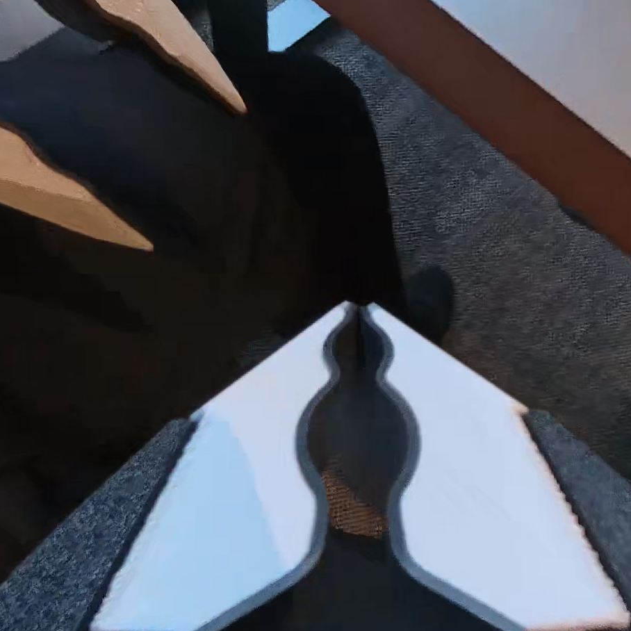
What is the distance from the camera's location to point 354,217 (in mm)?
340

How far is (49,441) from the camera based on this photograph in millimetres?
234

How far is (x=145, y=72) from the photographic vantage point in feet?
1.033

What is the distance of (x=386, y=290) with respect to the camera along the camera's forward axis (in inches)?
17.87

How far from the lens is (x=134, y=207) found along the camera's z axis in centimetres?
27.1

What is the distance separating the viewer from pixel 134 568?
7.0 cm

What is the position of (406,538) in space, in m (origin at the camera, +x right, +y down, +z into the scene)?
(0.012, 0.030, 0.071)

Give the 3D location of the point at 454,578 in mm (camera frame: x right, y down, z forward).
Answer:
(17, 33, 65)

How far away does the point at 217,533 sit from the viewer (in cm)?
7.4

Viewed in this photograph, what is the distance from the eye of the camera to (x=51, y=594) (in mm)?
67

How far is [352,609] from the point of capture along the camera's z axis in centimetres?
21.3
